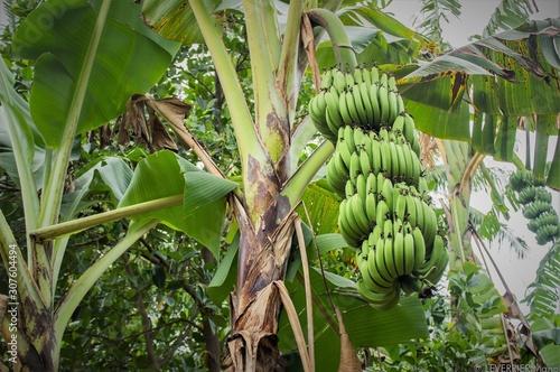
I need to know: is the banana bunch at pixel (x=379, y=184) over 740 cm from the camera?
No.

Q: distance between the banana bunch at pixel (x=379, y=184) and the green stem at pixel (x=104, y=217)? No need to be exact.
Approximately 132 cm.

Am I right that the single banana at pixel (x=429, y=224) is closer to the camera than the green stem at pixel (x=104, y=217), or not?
Yes.

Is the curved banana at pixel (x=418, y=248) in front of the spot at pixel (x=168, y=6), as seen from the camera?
Yes.

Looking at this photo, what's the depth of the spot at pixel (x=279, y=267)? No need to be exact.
Approximately 342 cm.

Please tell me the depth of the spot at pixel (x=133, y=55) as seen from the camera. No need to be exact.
Approximately 460 cm.

